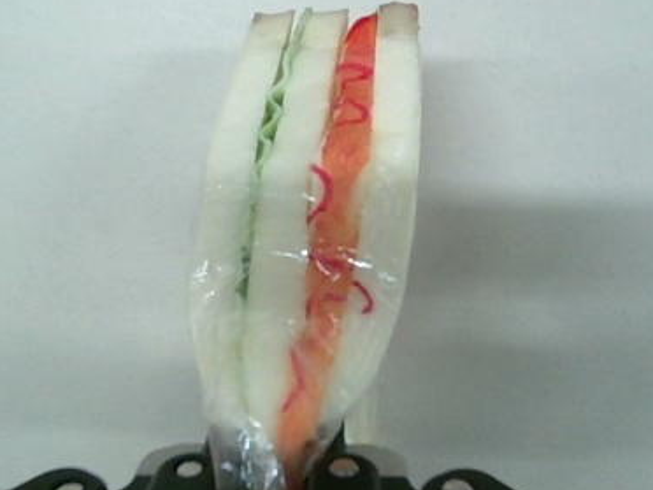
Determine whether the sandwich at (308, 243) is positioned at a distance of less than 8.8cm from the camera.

no

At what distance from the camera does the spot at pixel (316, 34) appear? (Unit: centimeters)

15.6cm

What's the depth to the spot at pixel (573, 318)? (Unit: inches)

10.3in

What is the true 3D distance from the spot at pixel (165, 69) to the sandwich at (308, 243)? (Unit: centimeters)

14.4cm

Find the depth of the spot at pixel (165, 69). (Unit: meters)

0.246m

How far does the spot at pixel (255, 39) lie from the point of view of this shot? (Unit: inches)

6.2in

